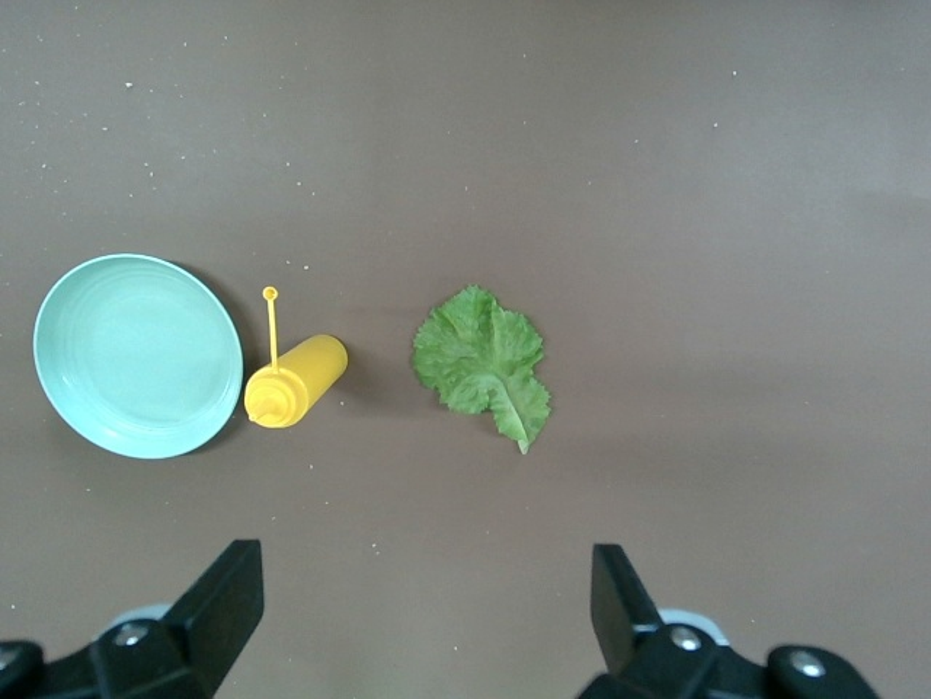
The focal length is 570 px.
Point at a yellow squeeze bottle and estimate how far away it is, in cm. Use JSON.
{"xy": [288, 385], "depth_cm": 41.1}
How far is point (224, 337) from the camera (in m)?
0.539
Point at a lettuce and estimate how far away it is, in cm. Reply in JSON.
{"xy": [476, 350], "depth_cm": 54.2}
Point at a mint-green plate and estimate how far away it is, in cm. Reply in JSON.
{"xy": [137, 350], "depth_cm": 54.9}
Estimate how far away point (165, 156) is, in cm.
51.7
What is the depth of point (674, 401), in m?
0.559
